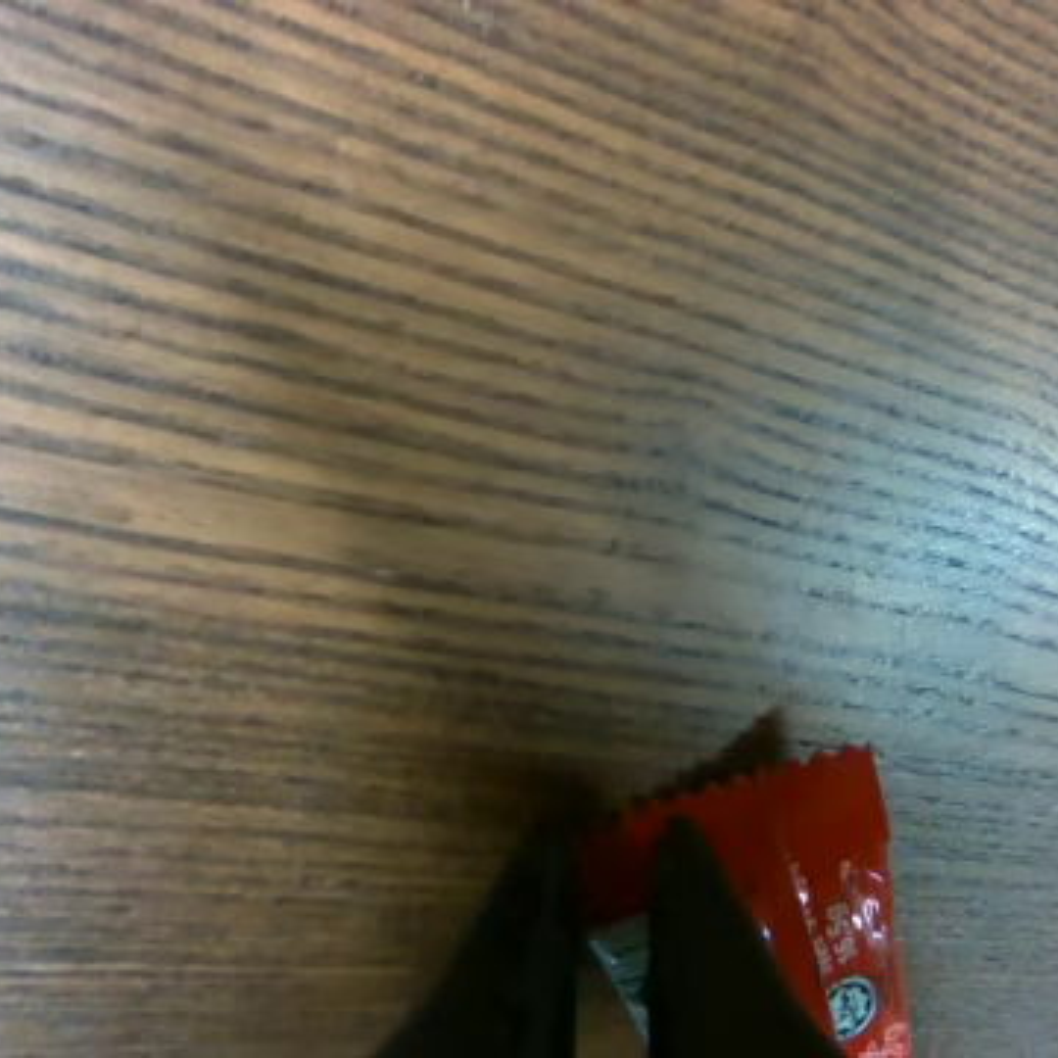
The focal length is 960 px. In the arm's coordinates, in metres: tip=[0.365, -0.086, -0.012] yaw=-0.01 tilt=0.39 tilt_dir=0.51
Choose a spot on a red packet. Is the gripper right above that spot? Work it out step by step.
Red packet: pixel (797, 824)
Going straight down, the gripper lands at: (605, 867)
Offset right in the picture ≈ 0.020 m
Offset up in the picture ≈ 0.003 m
Picture right, in the arm's axes = (cos(yaw), sin(yaw)) = (cos(-0.01), sin(-0.01)) = (1.000, -0.010)
Picture up, in the arm's axes = (-sin(yaw), cos(yaw)) = (0.010, 1.000)
Move = offset right × picture right + offset up × picture up = 0.020 × (1.000, -0.010) + 0.003 × (0.010, 1.000) = (0.020, 0.003) m
Goal = tip + move = (0.365, -0.086) + (0.020, 0.003) = (0.385, -0.083) m
Length of the move = √(0.020² + 0.003²) = 0.02022 m
Lined up (within 0.02 m)? 0.02022 ≥ 0.02, so no
